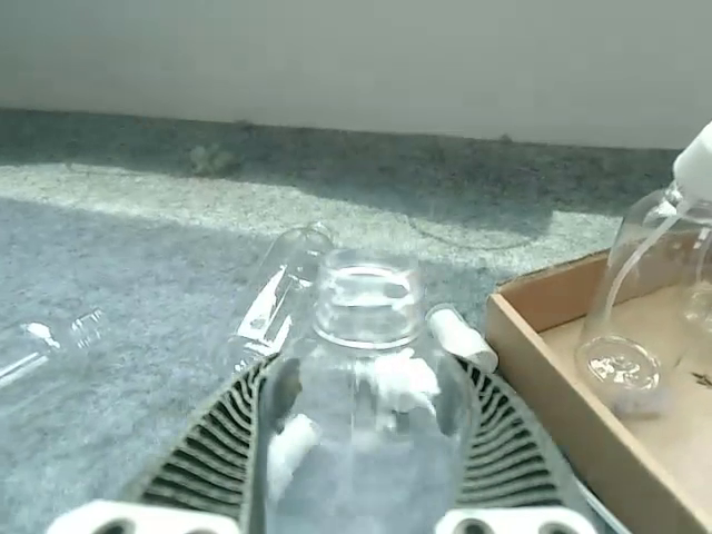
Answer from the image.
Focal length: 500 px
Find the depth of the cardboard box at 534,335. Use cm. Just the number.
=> 20.7
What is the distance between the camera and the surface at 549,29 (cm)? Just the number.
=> 37.1
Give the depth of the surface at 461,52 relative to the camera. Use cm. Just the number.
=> 39.7
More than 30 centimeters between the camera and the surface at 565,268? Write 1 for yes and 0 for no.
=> 0
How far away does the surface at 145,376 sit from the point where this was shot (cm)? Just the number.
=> 25.3
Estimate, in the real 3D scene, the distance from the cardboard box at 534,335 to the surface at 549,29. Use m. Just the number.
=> 0.268
